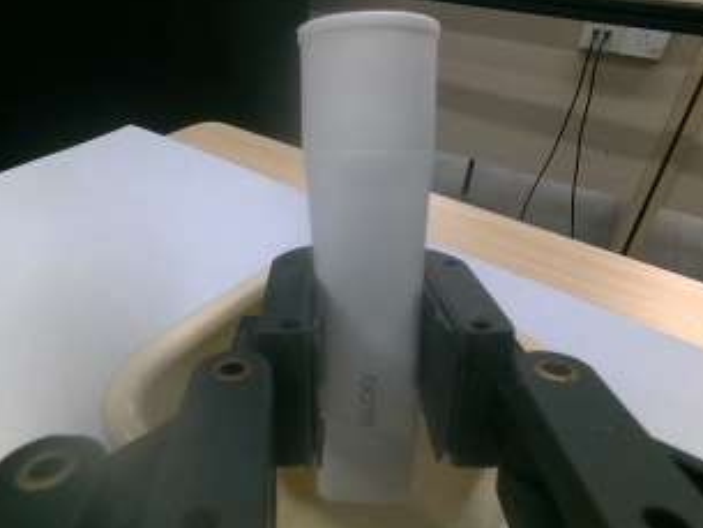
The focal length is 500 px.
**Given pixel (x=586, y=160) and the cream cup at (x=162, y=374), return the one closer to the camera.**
The cream cup at (x=162, y=374)

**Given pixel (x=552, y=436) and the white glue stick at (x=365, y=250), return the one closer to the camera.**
Pixel (x=552, y=436)

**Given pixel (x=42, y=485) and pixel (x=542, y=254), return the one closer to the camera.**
Pixel (x=42, y=485)

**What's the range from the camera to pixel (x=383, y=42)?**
7.9 centimetres

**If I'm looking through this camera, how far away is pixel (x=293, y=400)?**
7.9 centimetres

